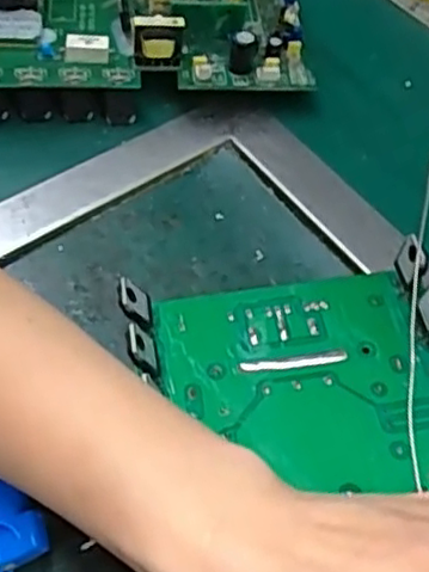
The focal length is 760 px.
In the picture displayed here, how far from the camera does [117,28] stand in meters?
0.409

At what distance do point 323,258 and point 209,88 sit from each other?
0.111 m

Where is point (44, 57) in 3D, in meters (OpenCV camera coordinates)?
(-0.089, -0.120, 0.389)

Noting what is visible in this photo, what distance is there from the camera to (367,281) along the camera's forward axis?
0.328 m

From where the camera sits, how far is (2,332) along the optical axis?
0.789 ft

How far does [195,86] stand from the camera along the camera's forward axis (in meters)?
0.396

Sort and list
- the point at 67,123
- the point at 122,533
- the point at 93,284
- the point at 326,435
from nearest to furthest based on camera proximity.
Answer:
the point at 122,533 < the point at 326,435 < the point at 93,284 < the point at 67,123

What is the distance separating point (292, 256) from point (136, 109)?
11.8 centimetres

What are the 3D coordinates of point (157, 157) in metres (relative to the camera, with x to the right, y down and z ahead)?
(-0.030, -0.067, 0.388)

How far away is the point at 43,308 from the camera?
0.826 feet

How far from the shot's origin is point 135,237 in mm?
373

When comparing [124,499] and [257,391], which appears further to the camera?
[257,391]

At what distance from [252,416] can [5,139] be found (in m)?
0.209

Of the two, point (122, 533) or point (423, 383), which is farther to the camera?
point (423, 383)

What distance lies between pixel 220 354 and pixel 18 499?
95 mm

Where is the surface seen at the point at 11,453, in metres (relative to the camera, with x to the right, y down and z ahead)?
(-0.061, 0.050, 0.228)

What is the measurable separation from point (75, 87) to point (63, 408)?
0.215 metres

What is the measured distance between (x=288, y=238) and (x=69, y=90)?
5.38 inches

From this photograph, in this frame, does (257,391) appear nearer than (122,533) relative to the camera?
No

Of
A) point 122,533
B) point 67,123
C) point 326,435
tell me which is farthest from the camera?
point 67,123

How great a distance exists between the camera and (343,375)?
303 mm

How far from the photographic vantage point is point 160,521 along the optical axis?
20.9 centimetres

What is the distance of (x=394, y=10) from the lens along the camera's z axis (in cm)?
46.8
